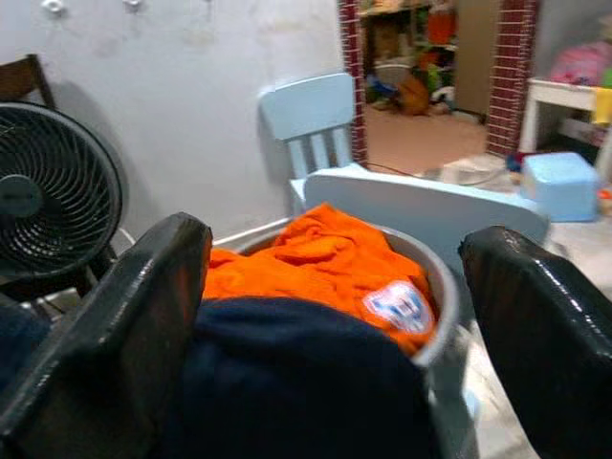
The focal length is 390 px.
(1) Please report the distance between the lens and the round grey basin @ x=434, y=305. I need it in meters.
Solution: 0.428 meters
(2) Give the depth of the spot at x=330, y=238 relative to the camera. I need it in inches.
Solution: 20.6 inches
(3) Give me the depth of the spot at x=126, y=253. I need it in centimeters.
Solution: 7.7 centimeters
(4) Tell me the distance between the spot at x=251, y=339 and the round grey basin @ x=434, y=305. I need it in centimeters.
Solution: 23.2 centimeters
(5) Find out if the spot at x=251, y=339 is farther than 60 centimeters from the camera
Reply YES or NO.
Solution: NO
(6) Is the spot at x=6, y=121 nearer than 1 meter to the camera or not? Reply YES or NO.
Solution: YES
